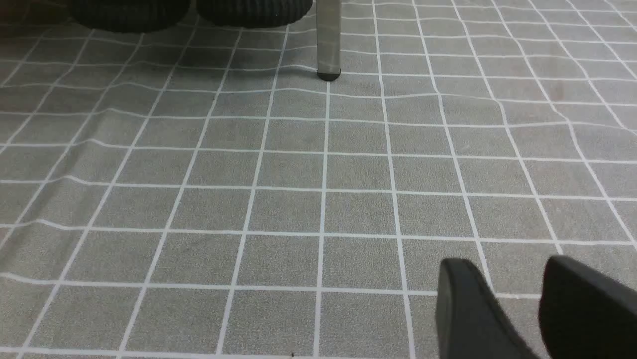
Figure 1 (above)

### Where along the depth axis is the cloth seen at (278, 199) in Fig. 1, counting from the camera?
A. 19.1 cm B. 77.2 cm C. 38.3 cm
C

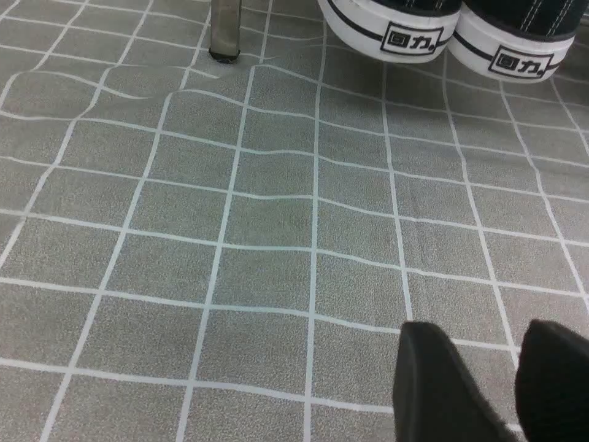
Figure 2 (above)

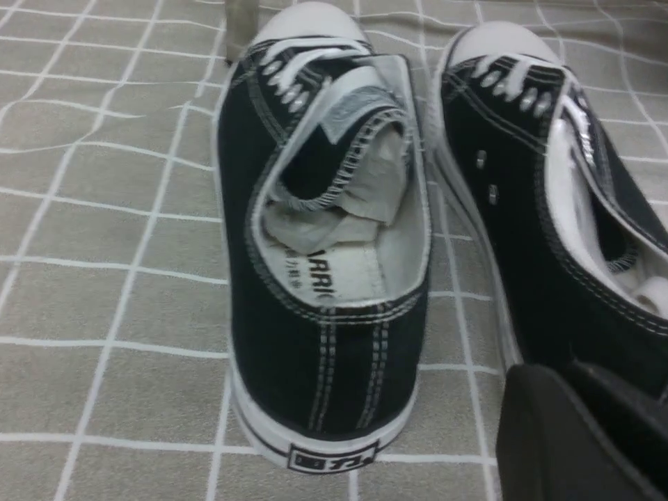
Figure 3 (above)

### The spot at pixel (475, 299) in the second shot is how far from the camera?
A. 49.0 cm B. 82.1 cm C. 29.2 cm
C

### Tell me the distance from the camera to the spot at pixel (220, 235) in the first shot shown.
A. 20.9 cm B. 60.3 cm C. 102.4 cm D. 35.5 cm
D

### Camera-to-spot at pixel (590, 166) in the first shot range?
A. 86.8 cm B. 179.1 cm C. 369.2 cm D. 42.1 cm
D

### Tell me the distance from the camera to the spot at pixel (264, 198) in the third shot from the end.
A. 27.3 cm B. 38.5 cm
B

